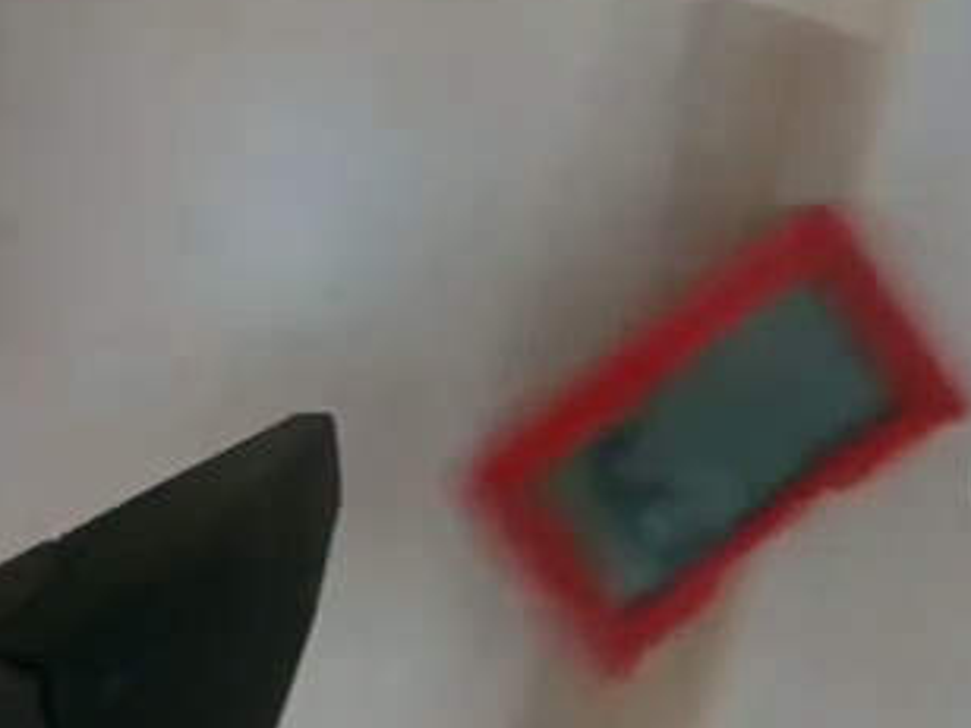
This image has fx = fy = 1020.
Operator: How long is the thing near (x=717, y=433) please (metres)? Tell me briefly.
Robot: around 0.07 metres
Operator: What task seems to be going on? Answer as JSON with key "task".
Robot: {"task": "possibly moving the gripper toward a red-bordered rectangular object"}
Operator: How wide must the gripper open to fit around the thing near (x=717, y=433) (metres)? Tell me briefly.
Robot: Close to 0.04 metres.
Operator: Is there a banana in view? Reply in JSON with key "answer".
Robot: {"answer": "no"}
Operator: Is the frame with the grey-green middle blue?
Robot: No, it's red.
